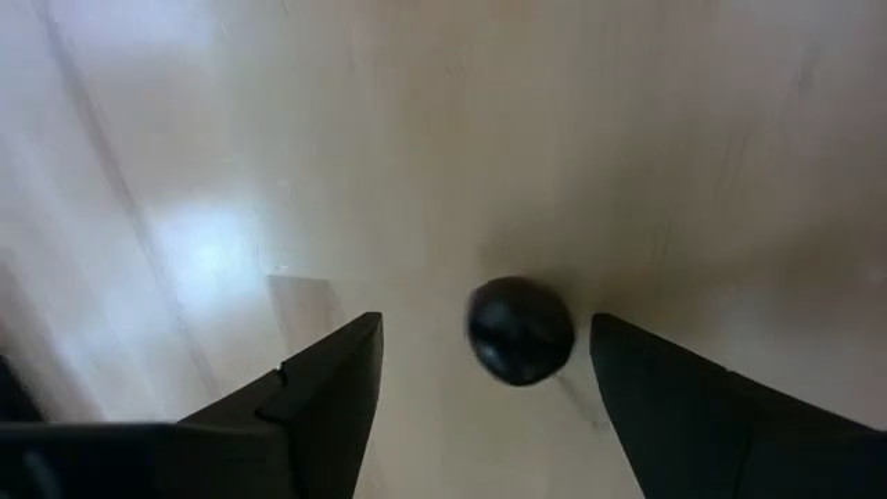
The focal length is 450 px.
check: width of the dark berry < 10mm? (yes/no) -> no
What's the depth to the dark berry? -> 108mm
